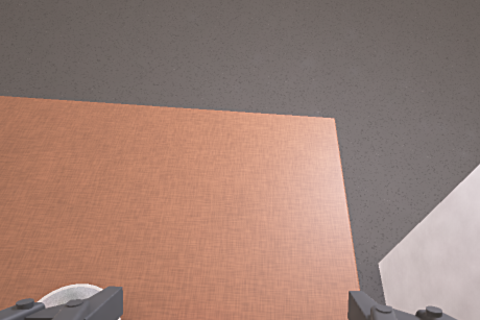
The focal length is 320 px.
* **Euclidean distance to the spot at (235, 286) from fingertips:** 0.264 m
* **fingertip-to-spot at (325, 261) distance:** 0.295 m
